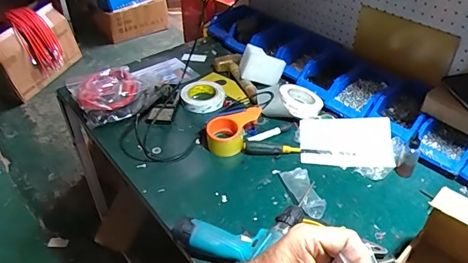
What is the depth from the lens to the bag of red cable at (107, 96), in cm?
102.7
